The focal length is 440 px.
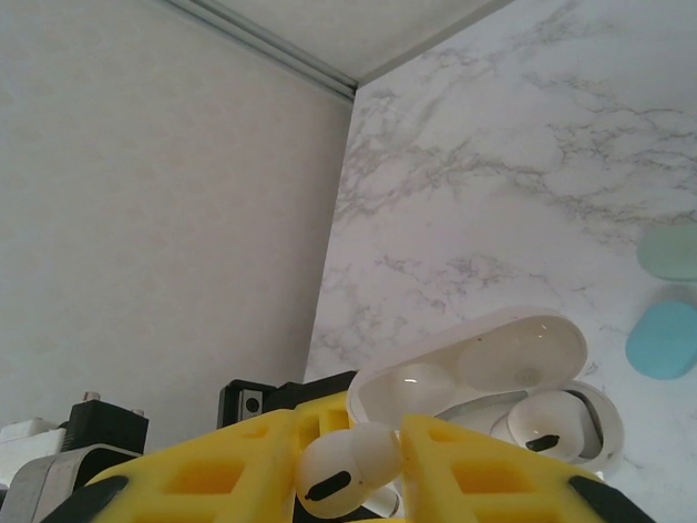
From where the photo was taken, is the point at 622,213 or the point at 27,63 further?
the point at 27,63

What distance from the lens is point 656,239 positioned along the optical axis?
0.330 metres

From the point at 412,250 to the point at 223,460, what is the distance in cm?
53.2

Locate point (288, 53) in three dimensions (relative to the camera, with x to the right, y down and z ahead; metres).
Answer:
(-0.107, -0.372, 0.782)

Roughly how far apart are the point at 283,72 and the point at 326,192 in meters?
0.231

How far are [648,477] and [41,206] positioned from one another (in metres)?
0.716

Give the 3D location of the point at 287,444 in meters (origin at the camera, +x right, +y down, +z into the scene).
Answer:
(-0.011, 0.034, 0.081)

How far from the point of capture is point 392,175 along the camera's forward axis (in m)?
0.663

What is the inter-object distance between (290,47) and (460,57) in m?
0.325

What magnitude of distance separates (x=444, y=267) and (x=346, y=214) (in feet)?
0.848

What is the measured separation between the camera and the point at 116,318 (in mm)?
623

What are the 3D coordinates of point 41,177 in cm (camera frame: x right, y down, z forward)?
(-40.6, -11.1, 57.3)

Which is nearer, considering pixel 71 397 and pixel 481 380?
pixel 481 380

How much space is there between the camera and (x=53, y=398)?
0.575 meters

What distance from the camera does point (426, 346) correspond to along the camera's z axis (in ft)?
0.348

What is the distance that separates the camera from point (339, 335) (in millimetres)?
682

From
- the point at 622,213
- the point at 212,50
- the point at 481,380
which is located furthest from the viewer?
the point at 212,50

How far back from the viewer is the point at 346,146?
79.8 centimetres

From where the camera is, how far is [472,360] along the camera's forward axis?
0.335ft

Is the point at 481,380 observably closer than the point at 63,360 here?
Yes

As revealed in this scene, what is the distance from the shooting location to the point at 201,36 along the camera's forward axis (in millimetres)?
709

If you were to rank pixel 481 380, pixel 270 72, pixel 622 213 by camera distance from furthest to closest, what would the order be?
pixel 270 72
pixel 622 213
pixel 481 380

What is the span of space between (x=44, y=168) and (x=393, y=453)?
0.660m
